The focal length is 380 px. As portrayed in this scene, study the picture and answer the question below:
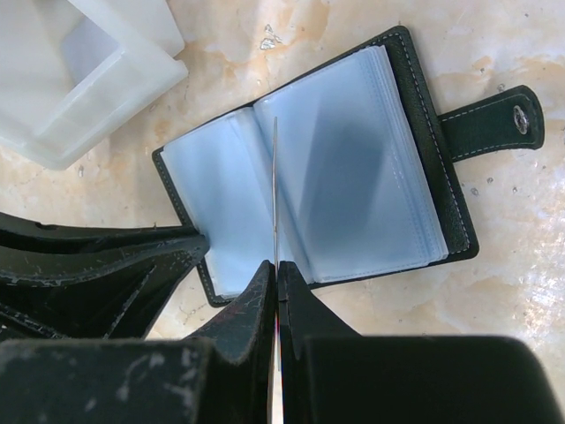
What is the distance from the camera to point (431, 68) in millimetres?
161

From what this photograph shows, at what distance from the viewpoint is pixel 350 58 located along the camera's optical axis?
0.560ft

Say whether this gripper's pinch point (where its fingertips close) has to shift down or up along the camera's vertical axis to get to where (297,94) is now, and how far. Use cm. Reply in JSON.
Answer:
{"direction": "up", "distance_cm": 7.9}

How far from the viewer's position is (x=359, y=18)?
0.558 feet

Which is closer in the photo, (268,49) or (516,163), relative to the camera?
(516,163)

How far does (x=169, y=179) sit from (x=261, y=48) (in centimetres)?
9.4

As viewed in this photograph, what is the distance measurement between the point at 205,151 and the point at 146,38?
6.2 cm

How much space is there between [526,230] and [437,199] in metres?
0.04

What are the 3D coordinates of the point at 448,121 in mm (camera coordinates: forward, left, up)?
(162, -71, 39)

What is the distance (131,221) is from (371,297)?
0.17 m

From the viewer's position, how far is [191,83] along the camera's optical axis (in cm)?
21.9

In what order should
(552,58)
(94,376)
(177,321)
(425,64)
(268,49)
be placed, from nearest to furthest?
(94,376), (552,58), (425,64), (268,49), (177,321)

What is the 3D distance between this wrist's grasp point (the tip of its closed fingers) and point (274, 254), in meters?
0.06

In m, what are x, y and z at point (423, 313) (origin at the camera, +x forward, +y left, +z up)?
(0.184, -0.069, -0.049)

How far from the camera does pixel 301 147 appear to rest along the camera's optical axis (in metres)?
0.19

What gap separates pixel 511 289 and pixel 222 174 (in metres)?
0.15

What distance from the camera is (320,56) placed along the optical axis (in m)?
0.18

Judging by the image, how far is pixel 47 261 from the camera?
0.15 metres

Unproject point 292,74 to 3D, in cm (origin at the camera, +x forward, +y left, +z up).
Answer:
(19.0, -0.5, 6.8)

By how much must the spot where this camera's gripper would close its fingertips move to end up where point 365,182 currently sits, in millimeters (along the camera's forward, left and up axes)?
(32, -40, 35)

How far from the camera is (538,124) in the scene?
14.7cm

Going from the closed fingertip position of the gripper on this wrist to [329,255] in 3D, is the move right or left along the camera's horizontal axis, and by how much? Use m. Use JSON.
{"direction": "right", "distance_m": 0.025}

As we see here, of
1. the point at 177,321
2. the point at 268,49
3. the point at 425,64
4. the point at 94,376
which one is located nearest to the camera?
the point at 94,376

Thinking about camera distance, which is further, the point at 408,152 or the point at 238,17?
the point at 238,17

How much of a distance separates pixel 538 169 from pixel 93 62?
10.09 inches

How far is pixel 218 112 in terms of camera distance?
0.703 feet

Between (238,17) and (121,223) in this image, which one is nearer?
(238,17)
